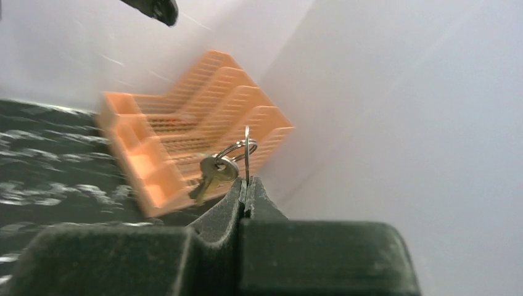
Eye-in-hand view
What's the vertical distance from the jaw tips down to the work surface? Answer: 44.5 centimetres
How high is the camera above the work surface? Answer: 53.4 centimetres
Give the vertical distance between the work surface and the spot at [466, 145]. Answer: 51.0 centimetres
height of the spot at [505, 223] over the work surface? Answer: 45.5 centimetres
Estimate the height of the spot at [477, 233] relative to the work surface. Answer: 40.6 centimetres
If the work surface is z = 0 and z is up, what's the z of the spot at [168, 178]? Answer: 5.4 centimetres
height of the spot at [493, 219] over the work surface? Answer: 44.5 centimetres
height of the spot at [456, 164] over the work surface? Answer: 47.2 centimetres
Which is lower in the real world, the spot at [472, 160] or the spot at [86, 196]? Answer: the spot at [86, 196]
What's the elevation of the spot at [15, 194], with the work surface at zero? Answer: 0.0 centimetres
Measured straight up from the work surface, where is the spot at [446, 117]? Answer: 52.6 centimetres
